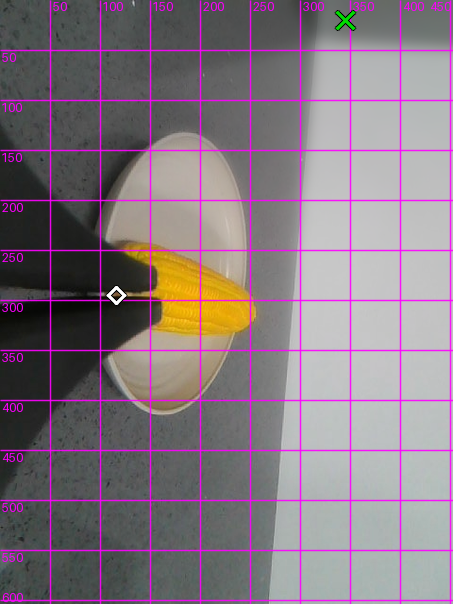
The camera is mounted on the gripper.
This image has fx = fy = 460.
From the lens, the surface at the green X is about 66 centimetres away.
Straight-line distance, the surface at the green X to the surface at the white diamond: 69 centimetres.
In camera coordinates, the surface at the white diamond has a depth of 11 centimetres.
